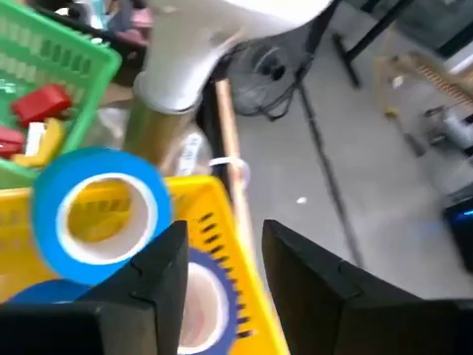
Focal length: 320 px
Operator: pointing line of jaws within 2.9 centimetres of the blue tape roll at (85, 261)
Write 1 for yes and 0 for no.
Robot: 0
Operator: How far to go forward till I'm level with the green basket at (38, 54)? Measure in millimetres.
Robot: approximately 145 millimetres
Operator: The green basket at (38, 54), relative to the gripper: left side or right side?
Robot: left
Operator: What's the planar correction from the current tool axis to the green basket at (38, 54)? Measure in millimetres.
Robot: left 125 millimetres and up 59 millimetres
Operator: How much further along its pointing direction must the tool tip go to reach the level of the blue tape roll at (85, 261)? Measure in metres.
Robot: approximately 0.018 metres
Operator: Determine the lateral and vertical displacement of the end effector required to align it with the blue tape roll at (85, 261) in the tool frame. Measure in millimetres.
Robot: left 60 millimetres and down 25 millimetres
